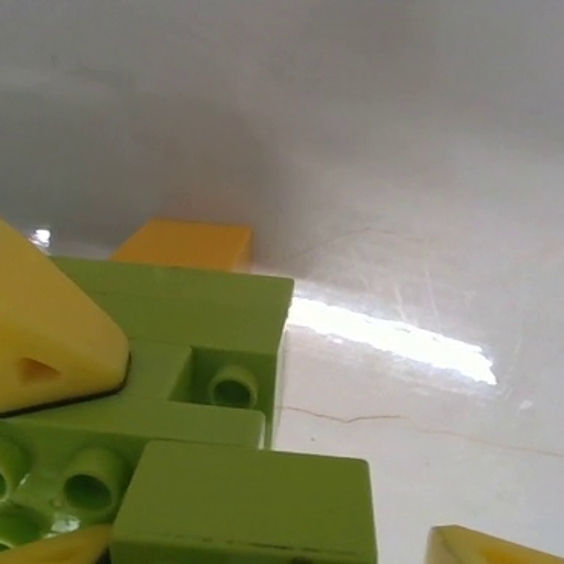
Suppose the photo is turned upside down. Does the square lime-green brick at (244,541) end up nearer the top than the orange brick at (183,244)?
Answer:
Yes.
If you stood in front of the camera looking at it, would the orange brick at (183,244) be on your right?
Answer:
Yes.
Treated as a south-up map, would the orange brick at (183,244) lie to the north of the square lime-green brick at (244,541)?
Answer:
No.
